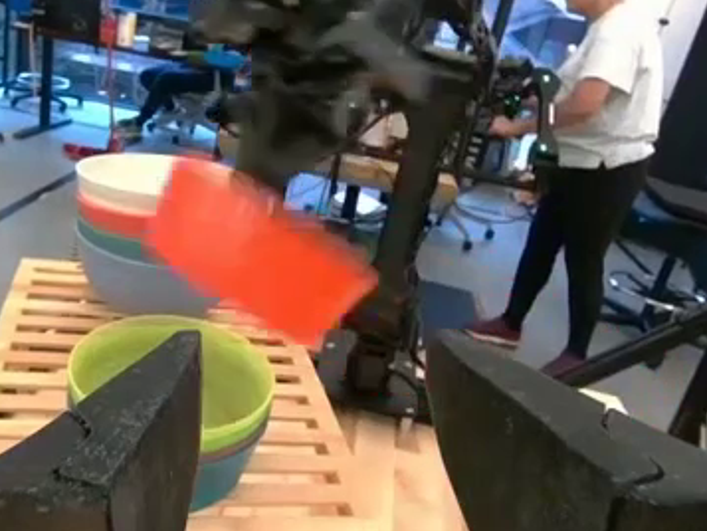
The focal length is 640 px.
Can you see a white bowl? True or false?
true

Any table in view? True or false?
true

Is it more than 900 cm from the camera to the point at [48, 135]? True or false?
false

